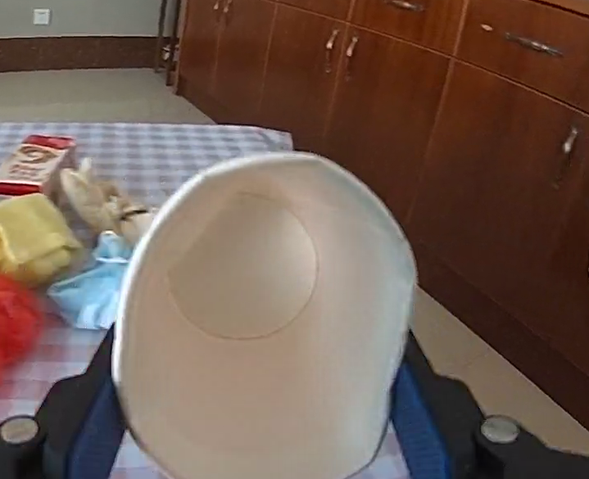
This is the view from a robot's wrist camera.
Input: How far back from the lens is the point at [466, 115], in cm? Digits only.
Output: 104.0
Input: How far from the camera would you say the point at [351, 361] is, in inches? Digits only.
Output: 4.4
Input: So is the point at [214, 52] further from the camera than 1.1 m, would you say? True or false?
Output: true
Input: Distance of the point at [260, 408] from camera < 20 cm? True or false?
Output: true
